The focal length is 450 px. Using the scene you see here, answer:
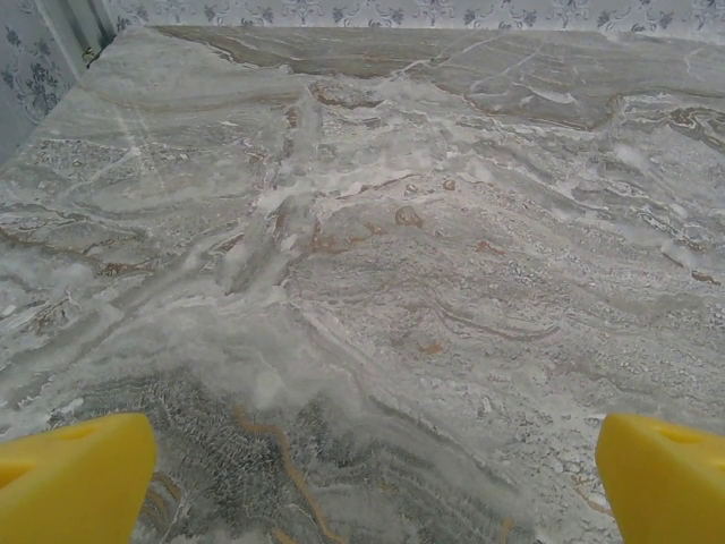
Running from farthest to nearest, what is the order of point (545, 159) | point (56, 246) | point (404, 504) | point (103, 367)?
point (545, 159) → point (56, 246) → point (103, 367) → point (404, 504)

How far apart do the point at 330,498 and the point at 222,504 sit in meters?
0.036

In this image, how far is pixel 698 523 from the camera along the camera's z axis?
6.6cm

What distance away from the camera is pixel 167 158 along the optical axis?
26.1 cm

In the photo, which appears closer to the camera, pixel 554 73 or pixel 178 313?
pixel 178 313

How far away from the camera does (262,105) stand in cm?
29.5

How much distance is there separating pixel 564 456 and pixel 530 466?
13mm

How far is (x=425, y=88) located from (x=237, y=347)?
22.1 cm

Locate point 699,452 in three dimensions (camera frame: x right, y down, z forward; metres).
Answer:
(0.054, 0.029, 0.072)

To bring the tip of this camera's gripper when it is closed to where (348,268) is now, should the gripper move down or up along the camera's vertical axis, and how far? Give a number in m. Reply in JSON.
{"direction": "up", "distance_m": 0.037}

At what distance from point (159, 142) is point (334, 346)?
18.2 centimetres

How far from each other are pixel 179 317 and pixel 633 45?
1.250 feet

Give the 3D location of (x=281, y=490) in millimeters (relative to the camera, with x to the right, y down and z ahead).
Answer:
(-29, 73, 148)

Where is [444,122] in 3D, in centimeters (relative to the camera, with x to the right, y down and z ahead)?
(4.8, -9.4, 28.0)

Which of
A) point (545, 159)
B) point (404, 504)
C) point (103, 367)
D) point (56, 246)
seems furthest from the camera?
point (545, 159)

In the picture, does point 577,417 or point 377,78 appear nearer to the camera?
point 577,417

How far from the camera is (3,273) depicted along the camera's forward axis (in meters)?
0.208

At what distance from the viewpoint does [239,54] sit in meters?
0.342

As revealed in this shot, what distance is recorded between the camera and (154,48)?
0.350 meters

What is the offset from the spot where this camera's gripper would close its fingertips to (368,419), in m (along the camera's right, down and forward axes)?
(-0.001, 0.019, 0.070)

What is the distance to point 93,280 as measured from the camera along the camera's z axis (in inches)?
8.07

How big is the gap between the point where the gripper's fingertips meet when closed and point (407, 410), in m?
0.075

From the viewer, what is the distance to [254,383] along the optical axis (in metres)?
0.172

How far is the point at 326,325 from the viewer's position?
18.8 cm

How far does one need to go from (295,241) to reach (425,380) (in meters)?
0.093

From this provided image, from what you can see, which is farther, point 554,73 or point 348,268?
point 554,73

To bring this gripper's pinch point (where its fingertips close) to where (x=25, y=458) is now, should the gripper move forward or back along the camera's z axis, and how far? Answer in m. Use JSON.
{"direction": "back", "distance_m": 0.021}
